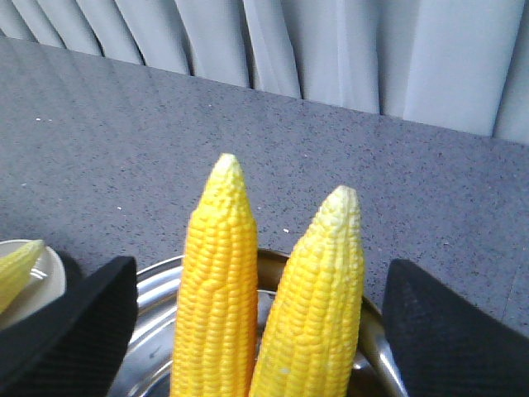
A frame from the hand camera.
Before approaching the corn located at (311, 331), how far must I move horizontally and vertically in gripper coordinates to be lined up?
right: 2.4 centimeters, down: 6.0 centimeters
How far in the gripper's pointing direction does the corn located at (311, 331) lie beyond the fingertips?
5.4 centimeters
